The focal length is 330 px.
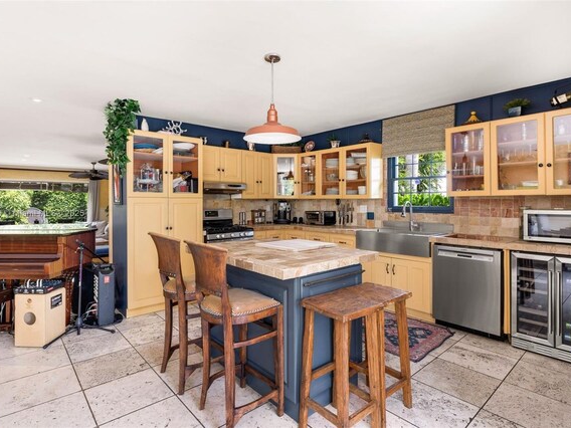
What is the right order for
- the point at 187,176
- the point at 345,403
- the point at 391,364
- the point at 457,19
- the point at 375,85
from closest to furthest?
the point at 345,403, the point at 457,19, the point at 391,364, the point at 375,85, the point at 187,176

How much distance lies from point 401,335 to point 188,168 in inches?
133

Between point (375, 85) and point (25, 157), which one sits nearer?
point (375, 85)

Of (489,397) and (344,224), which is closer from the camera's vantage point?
(489,397)

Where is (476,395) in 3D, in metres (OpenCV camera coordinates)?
(1.29, 1.23, 2.27)

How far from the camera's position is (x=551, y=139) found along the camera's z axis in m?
3.11

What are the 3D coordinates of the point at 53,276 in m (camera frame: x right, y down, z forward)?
(-2.27, 0.62, 3.17)

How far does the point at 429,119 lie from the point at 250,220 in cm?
305

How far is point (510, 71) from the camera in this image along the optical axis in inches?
120

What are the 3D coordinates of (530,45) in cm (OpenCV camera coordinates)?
(186, -128, 255)

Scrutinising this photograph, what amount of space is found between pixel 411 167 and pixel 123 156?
12.0 ft

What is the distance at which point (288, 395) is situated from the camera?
6.62 ft

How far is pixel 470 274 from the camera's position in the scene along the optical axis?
3.24 metres

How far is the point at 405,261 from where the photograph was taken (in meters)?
3.77

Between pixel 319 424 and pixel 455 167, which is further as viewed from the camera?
pixel 455 167

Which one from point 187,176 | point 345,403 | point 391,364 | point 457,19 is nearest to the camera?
point 345,403

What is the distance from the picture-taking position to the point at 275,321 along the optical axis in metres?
2.00

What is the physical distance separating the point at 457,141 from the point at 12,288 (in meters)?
4.98

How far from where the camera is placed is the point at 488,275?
3.14 m

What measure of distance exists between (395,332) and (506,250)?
1.28 m

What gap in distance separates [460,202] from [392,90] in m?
1.58

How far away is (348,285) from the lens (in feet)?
7.37

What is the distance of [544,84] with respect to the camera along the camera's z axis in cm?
335
